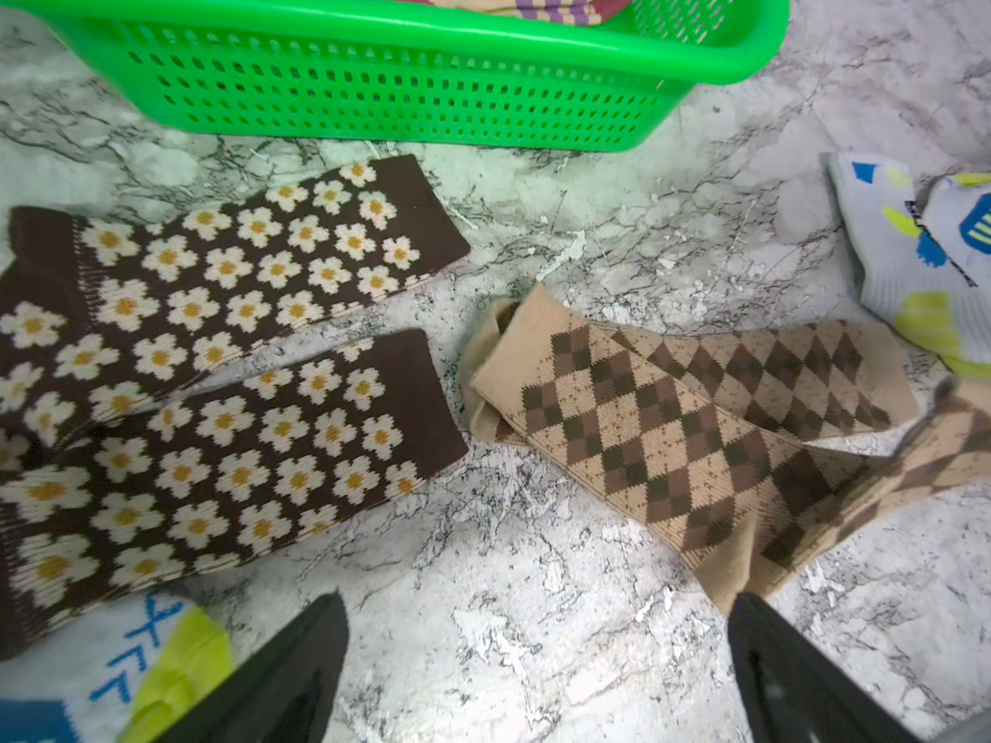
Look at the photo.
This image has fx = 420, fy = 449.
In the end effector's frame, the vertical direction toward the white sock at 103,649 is down.
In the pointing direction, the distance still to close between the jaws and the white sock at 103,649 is 3.3 cm.
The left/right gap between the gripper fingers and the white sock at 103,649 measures 16.0 cm left.
